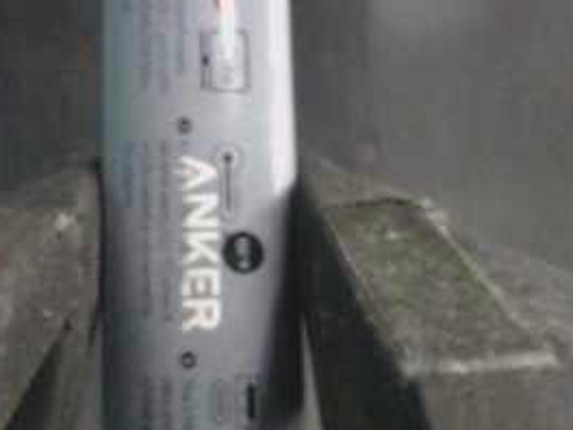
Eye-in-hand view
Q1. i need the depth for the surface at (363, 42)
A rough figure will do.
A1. Roughly 21 centimetres from the viewpoint.

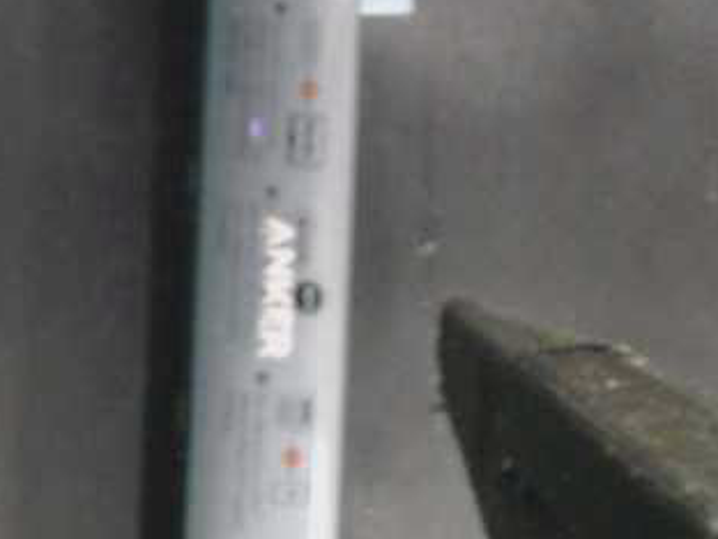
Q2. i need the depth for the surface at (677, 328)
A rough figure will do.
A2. Roughly 20 centimetres from the viewpoint.

